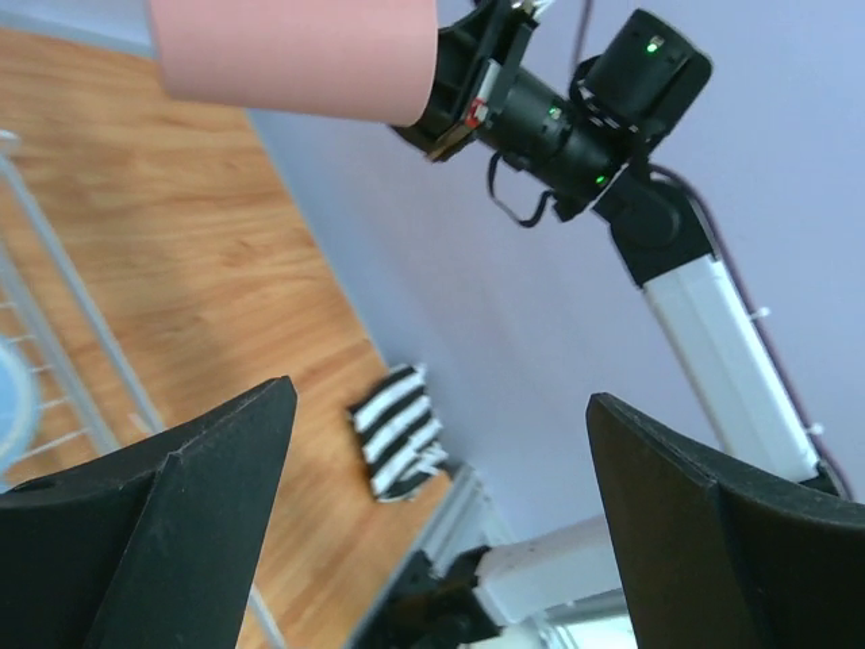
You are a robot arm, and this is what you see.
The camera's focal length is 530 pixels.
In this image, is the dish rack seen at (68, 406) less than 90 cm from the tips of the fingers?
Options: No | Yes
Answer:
Yes
